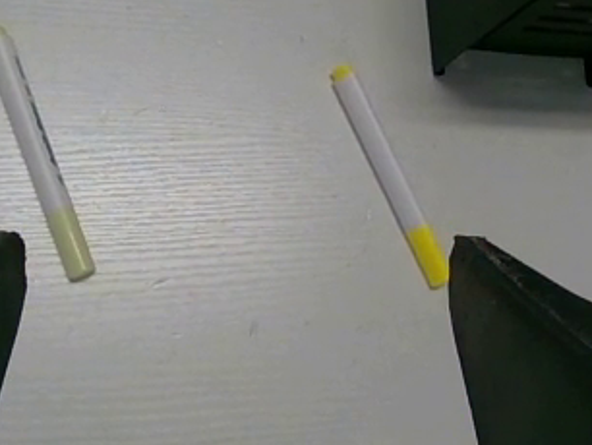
- Camera distance of the spot at column 115, row 285? Measure in cm.
= 34.3
- How far does the camera sit from the spot at column 583, row 409? Measure in cm.
= 8.9
- Measure how far the spot at column 407, row 358 and the spot at column 55, row 397 are from each other. Measure in cm.
= 16.6
- Which one is deeper in the image, the spot at column 407, row 358 or the spot at column 55, row 397?
= spot at column 407, row 358
- How far does the camera sit from the spot at column 209, row 173? Measure in cm.
= 36.6
